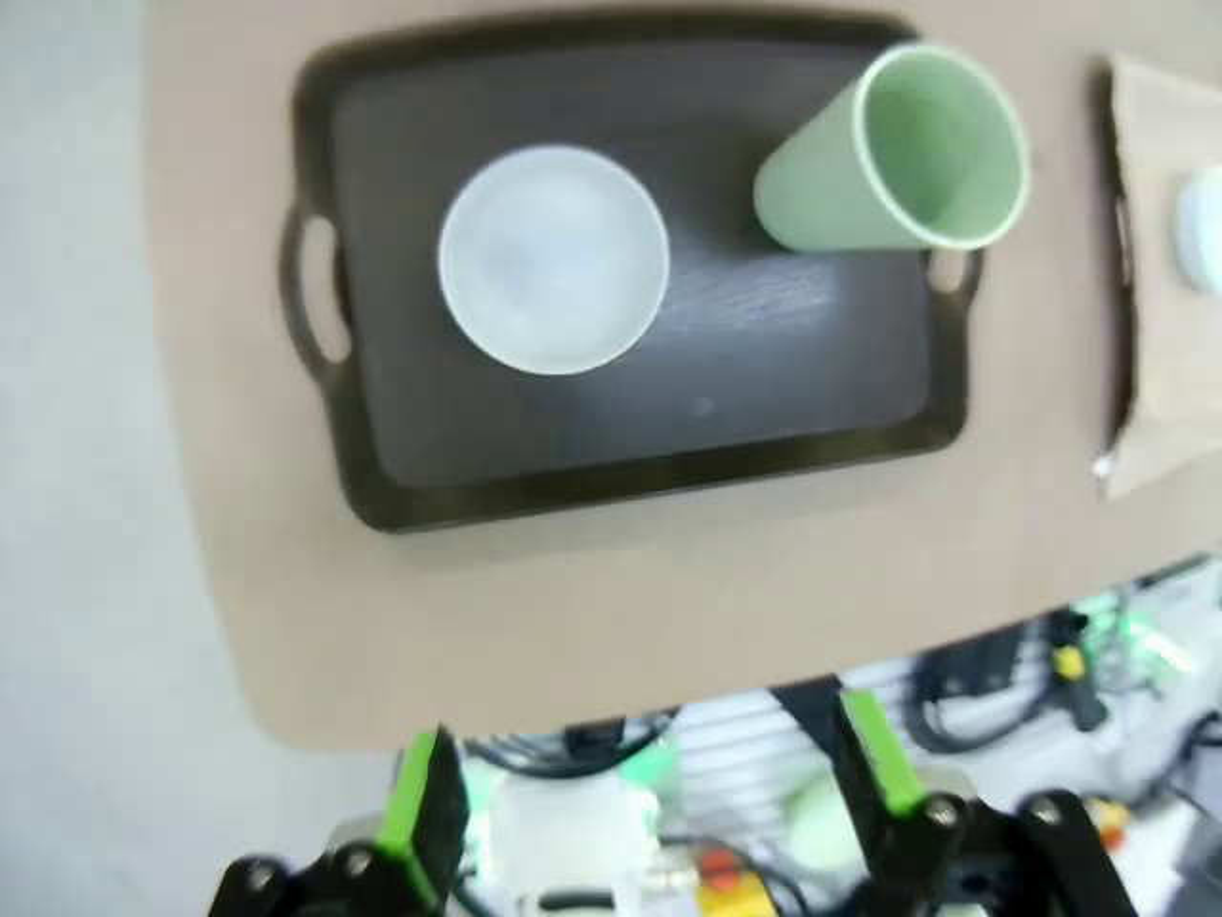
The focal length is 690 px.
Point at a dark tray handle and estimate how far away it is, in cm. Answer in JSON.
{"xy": [302, 339], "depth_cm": 37.1}
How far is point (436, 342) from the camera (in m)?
0.389
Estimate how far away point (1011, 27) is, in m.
0.412
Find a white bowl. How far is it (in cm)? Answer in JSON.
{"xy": [554, 249], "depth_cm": 37.3}
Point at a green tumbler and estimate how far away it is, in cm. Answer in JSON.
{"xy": [913, 161], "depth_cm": 30.7}
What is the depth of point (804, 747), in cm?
70.2
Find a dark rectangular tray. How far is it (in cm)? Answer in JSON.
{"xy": [783, 362], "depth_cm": 43.7}
